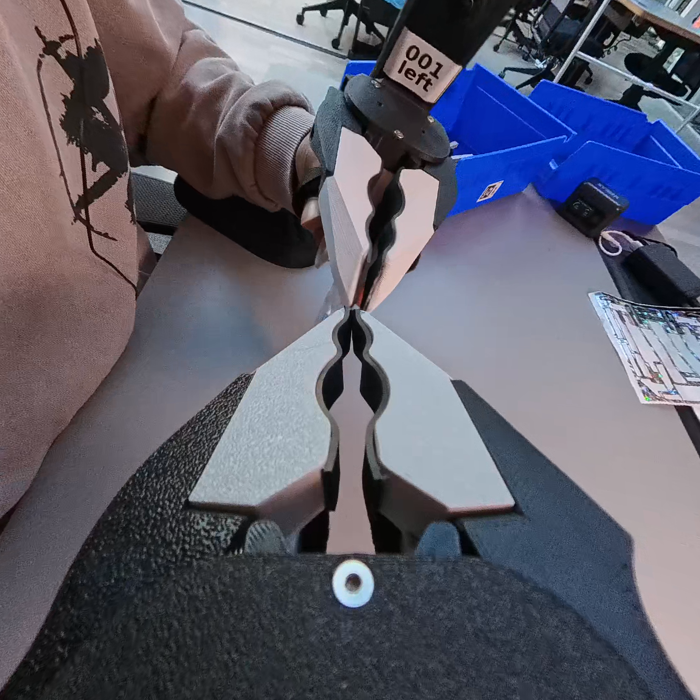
Is the distance from the camera to the spot at pixel (387,98) greater than the distance to the spot at pixel (170,148)?
(A) Yes (B) No
B
For this image, determine the depth of the spot at pixel (26,651).
(A) 2.7 inches (B) 7.1 inches (C) 4.3 inches
B
camera-to-spot at pixel (100,32) minus camera-to-spot at pixel (237,450)?
(A) 7.0 inches (B) 10.4 inches (C) 4.7 inches
A
